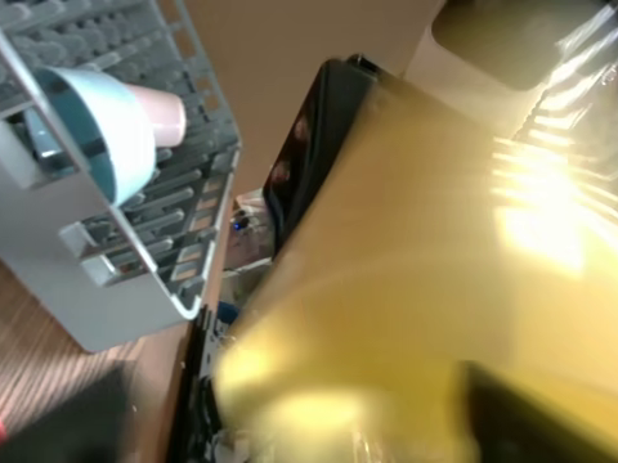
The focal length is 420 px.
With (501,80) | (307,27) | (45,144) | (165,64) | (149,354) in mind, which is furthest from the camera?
(307,27)

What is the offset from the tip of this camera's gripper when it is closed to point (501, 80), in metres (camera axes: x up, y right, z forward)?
(0.086, 0.069, 0.050)

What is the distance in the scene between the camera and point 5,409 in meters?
0.285

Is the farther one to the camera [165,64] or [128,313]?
[165,64]

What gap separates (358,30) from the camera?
0.730m

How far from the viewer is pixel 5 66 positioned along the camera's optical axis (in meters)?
0.251

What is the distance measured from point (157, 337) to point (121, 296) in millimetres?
170

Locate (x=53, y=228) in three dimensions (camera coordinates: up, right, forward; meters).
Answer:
(0.002, -0.191, 0.307)

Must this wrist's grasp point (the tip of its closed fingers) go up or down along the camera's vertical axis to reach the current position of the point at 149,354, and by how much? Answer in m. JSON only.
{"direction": "down", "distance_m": 0.106}

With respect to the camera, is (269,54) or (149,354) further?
(269,54)

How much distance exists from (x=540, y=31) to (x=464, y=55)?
0.93 inches

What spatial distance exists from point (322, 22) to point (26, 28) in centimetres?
47.3

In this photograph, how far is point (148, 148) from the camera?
0.325 metres

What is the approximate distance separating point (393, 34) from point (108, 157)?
23.97 inches

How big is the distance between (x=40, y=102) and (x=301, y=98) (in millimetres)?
579

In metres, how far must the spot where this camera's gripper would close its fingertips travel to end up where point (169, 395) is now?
0.449

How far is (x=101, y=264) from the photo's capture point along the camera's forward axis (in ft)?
1.083

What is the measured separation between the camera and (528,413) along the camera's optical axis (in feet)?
0.232

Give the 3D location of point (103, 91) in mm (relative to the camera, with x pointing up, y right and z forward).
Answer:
(101, -148, 296)

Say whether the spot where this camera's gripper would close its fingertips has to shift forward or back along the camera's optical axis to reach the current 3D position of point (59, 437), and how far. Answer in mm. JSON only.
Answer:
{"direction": "back", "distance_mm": 27}

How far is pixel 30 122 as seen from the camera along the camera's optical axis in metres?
0.276

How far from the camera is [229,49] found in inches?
28.29

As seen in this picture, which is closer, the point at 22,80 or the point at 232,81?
the point at 22,80

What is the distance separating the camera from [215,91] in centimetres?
71.9

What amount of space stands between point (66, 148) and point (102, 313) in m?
0.147

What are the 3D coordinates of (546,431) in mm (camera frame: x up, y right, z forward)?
(-32, 38, 66)

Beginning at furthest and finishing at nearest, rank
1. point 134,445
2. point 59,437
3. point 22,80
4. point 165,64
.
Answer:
point 165,64 → point 134,445 → point 22,80 → point 59,437
